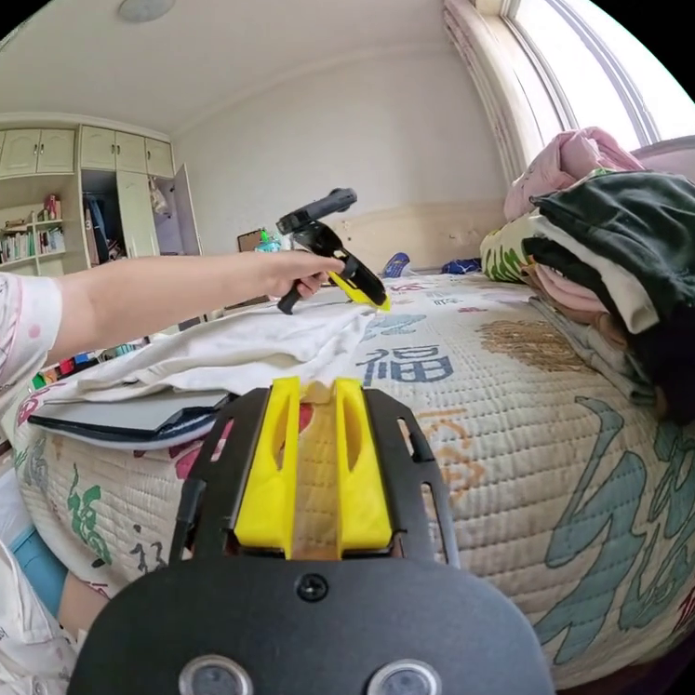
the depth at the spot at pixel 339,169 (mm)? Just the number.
4179
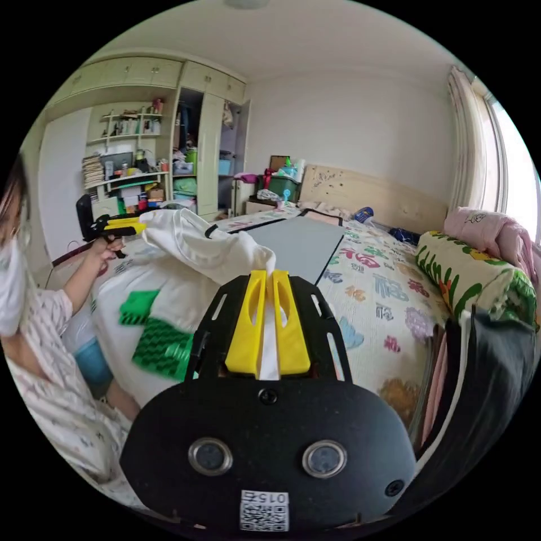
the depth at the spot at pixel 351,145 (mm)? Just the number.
2876
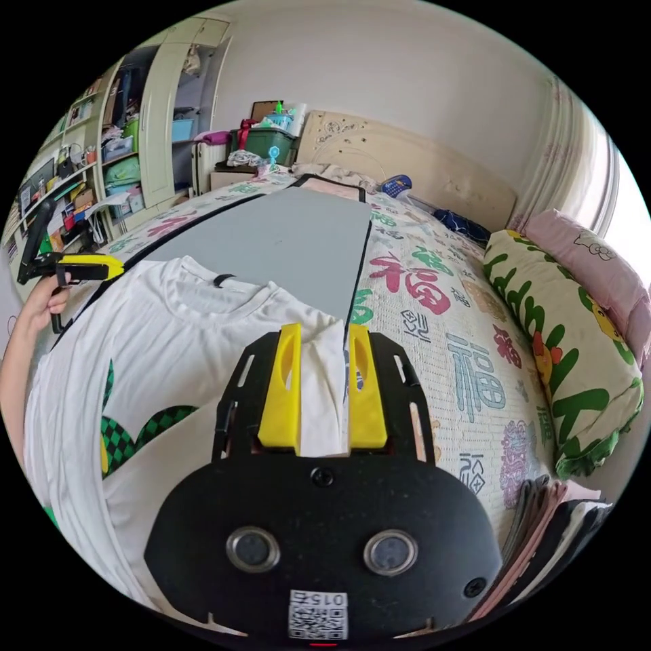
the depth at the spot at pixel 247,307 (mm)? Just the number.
464
